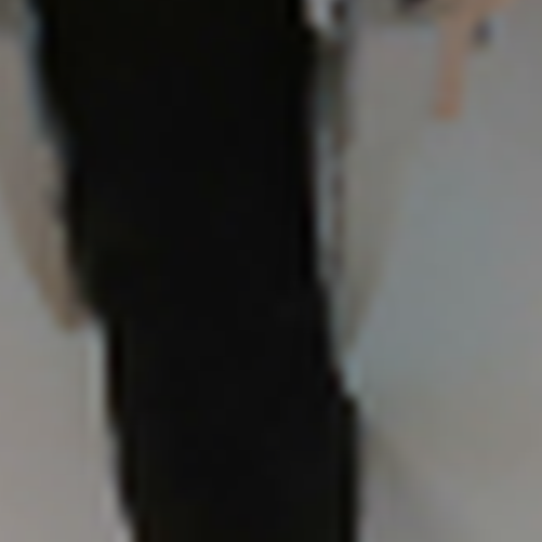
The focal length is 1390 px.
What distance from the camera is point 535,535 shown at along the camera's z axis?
259mm

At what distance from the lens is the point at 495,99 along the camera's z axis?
0.239 meters

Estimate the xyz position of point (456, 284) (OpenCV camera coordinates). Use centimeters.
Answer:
(3.3, 0.2, 24.7)

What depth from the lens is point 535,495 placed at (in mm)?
257

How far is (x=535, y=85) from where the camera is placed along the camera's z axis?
0.238 m

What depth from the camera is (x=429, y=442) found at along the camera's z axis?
10.04 inches

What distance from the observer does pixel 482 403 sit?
253 millimetres

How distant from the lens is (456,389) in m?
0.252

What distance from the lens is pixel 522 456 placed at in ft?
0.836

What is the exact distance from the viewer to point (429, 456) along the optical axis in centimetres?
25.6

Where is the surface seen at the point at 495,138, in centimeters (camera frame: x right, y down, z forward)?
(3.9, -2.3, 24.0)
